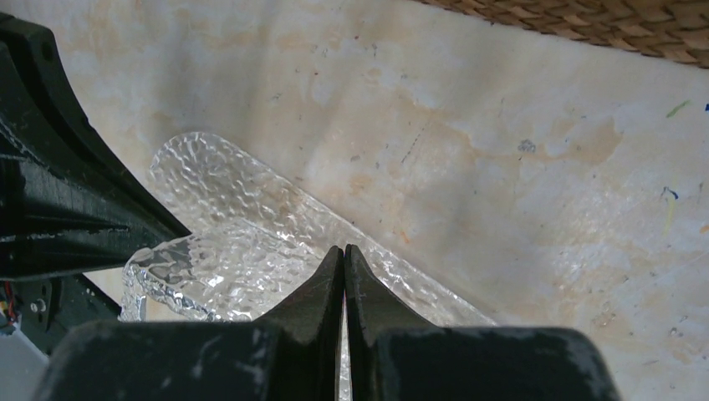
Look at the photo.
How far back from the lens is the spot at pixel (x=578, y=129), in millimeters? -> 156 millimeters, roughly.
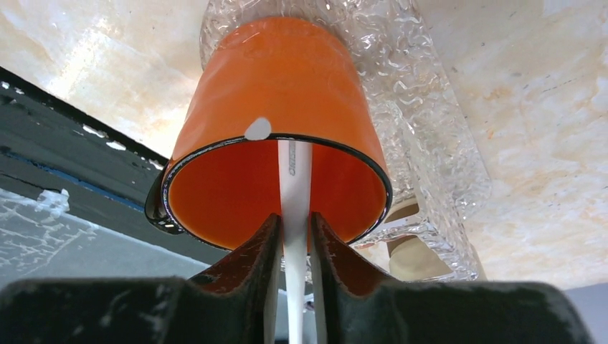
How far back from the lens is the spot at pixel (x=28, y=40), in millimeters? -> 157 millimeters, roughly.
